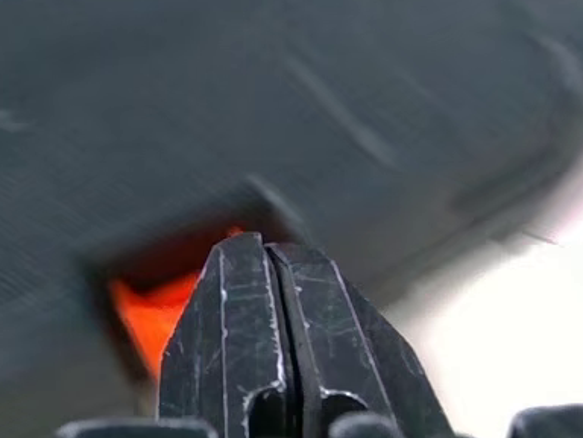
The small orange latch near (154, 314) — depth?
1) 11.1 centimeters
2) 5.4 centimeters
1
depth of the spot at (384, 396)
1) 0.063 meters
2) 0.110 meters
1
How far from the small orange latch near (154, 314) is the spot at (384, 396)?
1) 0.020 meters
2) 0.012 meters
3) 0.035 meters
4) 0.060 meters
4
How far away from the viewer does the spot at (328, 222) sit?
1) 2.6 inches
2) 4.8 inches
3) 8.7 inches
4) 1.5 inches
2
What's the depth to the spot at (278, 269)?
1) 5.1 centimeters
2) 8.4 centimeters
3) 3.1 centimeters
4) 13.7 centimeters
2
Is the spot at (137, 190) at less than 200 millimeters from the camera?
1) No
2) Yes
2
